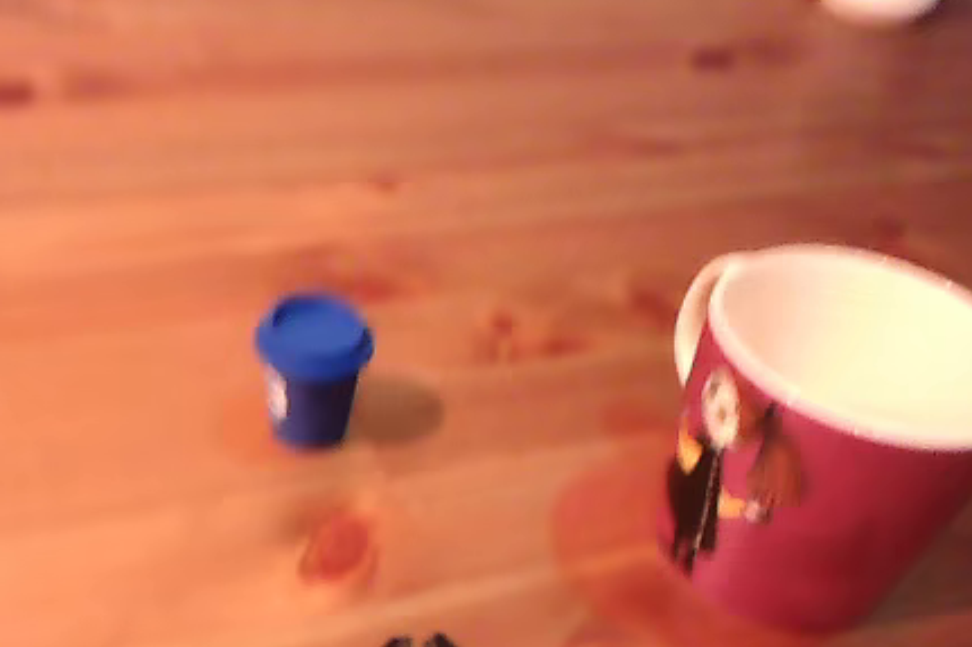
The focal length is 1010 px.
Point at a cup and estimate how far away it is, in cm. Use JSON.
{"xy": [855, 445], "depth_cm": 23.9}
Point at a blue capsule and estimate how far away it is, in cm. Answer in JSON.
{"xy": [314, 368], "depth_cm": 30.2}
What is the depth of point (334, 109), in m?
0.519
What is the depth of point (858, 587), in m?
0.279
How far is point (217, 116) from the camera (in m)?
0.499
